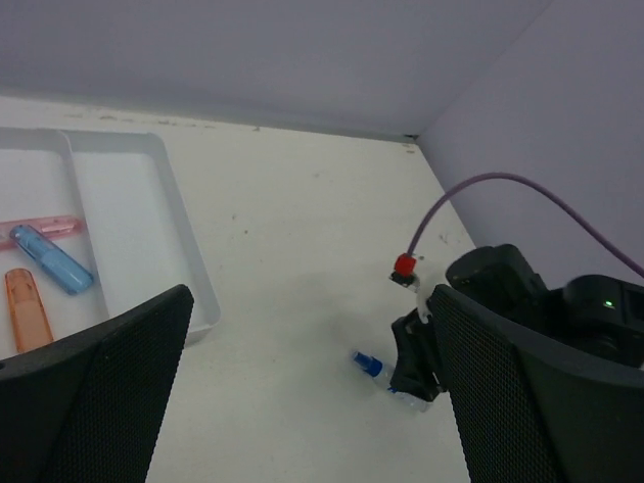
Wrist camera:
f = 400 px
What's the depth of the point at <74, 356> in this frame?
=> approx. 8 cm
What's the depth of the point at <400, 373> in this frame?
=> approx. 49 cm
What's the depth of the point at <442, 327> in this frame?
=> approx. 13 cm
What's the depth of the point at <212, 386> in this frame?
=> approx. 43 cm
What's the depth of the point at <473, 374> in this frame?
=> approx. 11 cm
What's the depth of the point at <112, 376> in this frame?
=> approx. 10 cm
